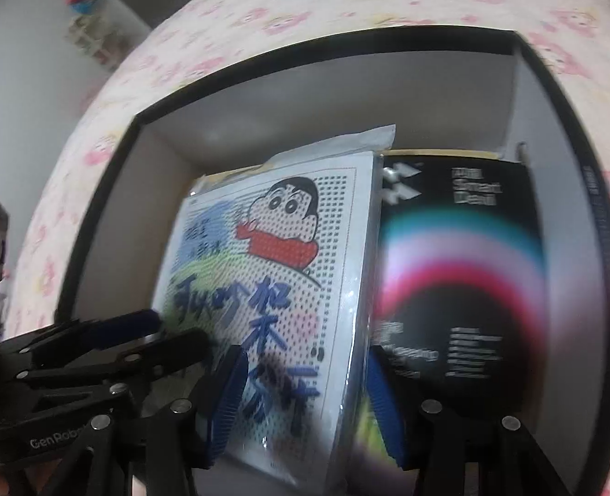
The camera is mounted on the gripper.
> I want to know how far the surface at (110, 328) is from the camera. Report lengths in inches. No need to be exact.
about 6 inches
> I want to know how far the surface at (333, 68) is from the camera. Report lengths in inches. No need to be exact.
about 6 inches
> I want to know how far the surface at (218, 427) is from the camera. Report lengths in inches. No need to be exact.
about 3 inches
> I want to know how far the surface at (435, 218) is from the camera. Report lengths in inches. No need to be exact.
about 5 inches
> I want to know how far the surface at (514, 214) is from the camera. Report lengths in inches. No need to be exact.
about 5 inches
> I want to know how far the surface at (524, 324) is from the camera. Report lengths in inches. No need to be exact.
about 4 inches
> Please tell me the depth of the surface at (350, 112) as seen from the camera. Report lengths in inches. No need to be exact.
about 7 inches
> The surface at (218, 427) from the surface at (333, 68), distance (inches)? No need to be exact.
about 8 inches
